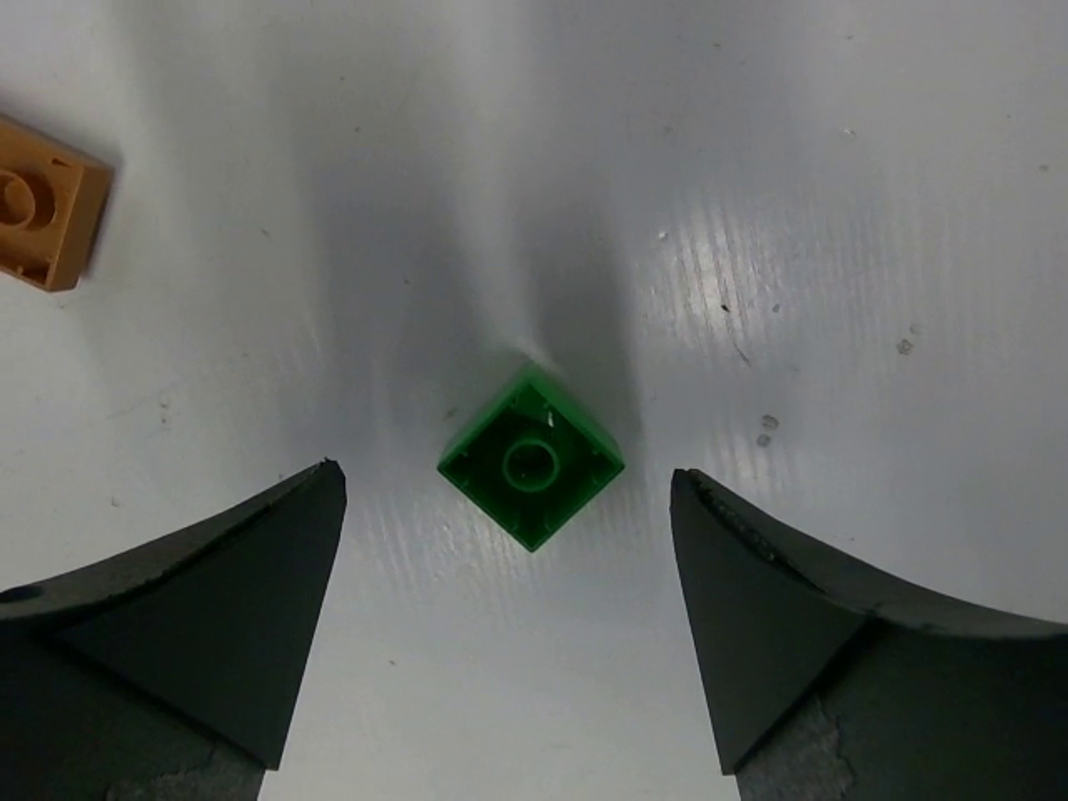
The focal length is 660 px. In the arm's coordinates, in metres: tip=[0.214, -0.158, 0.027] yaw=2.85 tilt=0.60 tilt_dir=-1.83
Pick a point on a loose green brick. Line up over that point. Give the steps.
Loose green brick: pixel (531, 456)
Going straight down, the gripper lands at: (507, 471)
Gap right in the picture: about 0.006 m
Gap up in the picture: about 0.002 m
Picture right, in the arm's axes = (cos(yaw), sin(yaw)) = (cos(2.85), sin(2.85)) = (-0.958, 0.287)
Picture up, in the arm's axes = (-sin(yaw), cos(yaw)) = (-0.287, -0.958)
Move = gap right * picture right + gap up * picture up = 0.006 * (-0.958, 0.287) + 0.002 * (-0.287, -0.958) = (-0.006, 0.000) m
Target = tip + move = (0.214, -0.158) + (-0.006, 0.000) = (0.208, -0.158) m
Distance to move = sqrt((-0.006)^2 + 0.000^2) = 0.006 m
Already lined up (within 0.02 m)? 0.006 < 0.02, so yes
